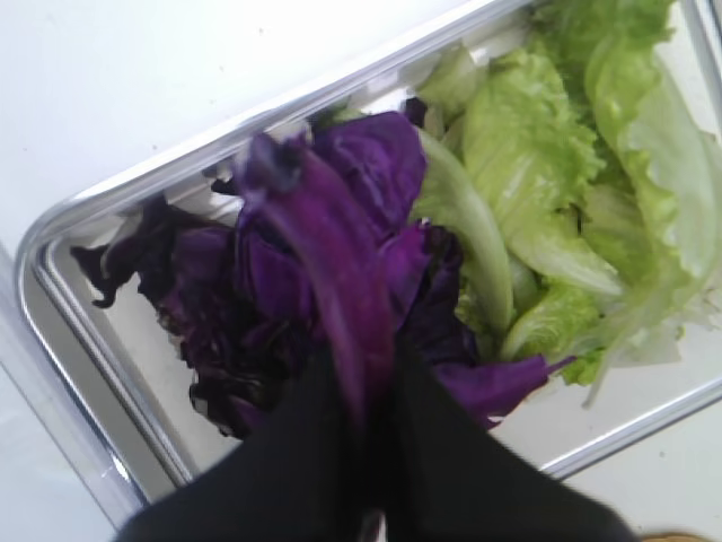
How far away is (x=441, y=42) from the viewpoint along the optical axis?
0.18 m

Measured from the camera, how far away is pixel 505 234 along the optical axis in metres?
0.17

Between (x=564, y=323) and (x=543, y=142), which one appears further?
(x=564, y=323)

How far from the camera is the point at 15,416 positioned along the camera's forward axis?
7.94 inches

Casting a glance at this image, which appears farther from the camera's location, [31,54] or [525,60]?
[31,54]

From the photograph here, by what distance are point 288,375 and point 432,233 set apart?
6.5cm

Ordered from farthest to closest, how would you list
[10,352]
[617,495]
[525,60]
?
1. [617,495]
2. [10,352]
3. [525,60]

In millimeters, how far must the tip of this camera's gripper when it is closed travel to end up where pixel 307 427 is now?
43

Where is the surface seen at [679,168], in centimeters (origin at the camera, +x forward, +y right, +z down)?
(15.4, 8.8, -2.1)

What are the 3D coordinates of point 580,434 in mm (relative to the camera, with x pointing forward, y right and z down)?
(223, 87, 75)

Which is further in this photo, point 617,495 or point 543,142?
point 617,495

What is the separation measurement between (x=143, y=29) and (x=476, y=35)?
0.11 meters

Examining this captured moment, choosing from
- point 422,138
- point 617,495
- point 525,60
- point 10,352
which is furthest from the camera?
point 617,495

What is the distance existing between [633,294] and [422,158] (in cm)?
7.8

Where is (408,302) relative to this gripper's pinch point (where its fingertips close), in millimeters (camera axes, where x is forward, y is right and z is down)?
(51, 14, -10)

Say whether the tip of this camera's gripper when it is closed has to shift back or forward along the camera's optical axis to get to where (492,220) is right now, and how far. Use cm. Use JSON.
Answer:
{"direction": "forward", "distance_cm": 4.3}

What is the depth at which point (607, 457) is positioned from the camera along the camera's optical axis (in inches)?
8.89

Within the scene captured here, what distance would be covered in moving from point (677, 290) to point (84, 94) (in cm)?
19.4

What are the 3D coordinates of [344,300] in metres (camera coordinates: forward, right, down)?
(0.100, -0.003, 0.010)

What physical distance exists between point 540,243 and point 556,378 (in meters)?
0.07

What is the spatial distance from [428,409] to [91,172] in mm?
152

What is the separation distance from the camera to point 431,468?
0.07 meters

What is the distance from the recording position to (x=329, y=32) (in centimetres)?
18.5

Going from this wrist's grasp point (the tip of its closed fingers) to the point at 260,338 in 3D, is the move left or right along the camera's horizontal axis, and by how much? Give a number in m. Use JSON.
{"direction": "left", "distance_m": 0.033}

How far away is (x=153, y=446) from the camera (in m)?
0.21

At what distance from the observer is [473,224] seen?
0.543 feet

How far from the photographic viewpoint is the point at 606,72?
0.15 metres
